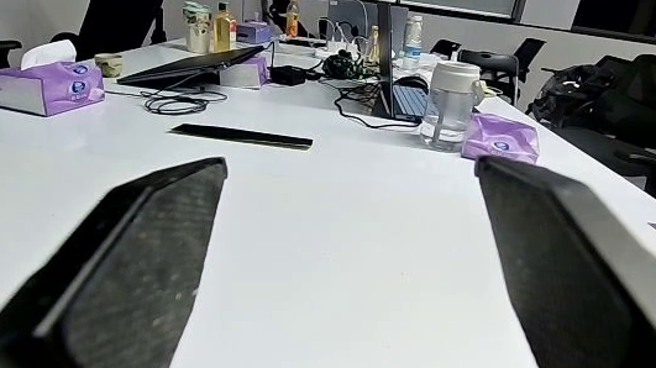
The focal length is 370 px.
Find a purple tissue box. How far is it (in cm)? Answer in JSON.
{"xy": [46, 88], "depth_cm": 55.5}
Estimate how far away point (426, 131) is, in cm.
68.0
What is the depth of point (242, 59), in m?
0.86
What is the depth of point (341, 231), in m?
0.39
